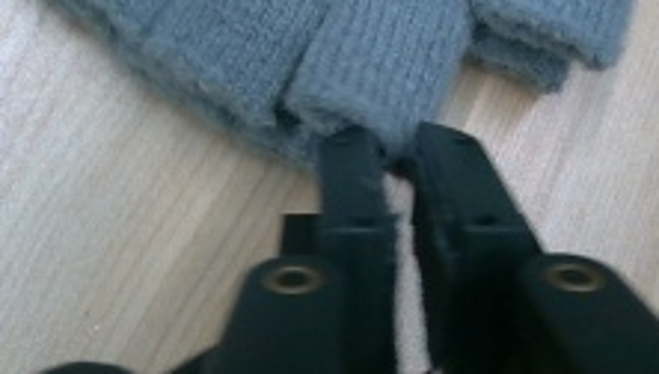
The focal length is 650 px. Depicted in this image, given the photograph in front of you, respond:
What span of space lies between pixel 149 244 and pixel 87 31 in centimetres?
4.2

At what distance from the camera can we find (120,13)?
11.6 centimetres

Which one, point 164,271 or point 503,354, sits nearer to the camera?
point 503,354

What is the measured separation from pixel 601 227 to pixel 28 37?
0.12 metres

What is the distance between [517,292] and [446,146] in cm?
2.9

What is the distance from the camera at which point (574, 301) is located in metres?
0.07

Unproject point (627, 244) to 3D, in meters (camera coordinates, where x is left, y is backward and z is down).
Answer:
(-0.061, -0.130, 0.012)

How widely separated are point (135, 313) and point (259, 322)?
0.181ft

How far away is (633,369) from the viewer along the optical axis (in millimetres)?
59

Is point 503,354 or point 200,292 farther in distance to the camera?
point 200,292

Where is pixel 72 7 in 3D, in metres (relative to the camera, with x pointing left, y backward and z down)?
(0.047, -0.120, -0.033)

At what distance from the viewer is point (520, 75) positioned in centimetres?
12.9

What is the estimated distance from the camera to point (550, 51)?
12.1 cm

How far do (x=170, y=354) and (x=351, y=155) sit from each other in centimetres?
5.0

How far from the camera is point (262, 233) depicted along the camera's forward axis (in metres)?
0.12

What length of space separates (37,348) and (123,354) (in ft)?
0.05

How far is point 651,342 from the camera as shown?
0.06m

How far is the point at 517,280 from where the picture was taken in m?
0.08

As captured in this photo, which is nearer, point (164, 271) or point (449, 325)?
point (449, 325)

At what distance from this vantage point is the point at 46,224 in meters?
0.12

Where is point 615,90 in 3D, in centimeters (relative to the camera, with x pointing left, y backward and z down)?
(-6.1, -13.5, -2.0)
